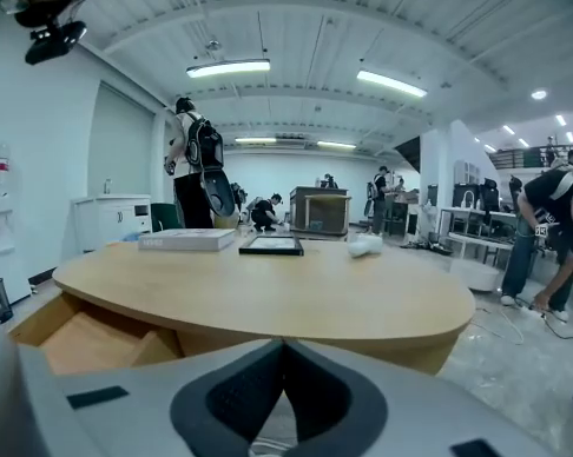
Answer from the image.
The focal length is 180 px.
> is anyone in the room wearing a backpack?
yes, someone is
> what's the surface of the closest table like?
it has a smooth, light wood-coloured finish.
> Of the table at pixel (314, 291) and point (327, 128), which has the smaller depth? Answer in JSON.
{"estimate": "table at pixel (314, 291)"}
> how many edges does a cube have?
twelve edges
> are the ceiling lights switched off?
no, the ceiling lights are on.
